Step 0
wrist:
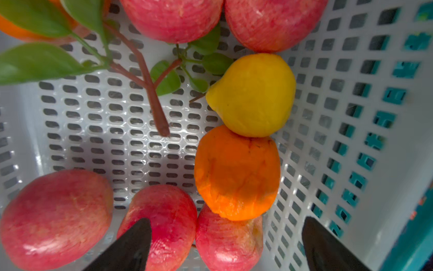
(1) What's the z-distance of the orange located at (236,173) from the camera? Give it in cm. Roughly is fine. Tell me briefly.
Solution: Around 11 centimeters.
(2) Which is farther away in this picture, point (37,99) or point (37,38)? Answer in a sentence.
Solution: My answer is point (37,99).
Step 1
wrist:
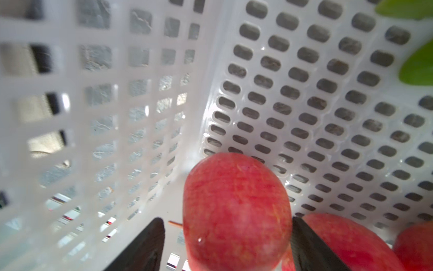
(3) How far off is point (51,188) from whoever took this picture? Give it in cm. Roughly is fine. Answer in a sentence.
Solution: It's roughly 6 centimeters from the lens.
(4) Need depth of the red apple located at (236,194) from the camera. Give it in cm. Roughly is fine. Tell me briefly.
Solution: Approximately 7 centimeters.
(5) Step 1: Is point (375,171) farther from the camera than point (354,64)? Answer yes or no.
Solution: Yes
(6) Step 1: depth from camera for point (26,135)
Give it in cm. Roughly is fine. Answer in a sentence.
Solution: I'd estimate 4 centimeters.
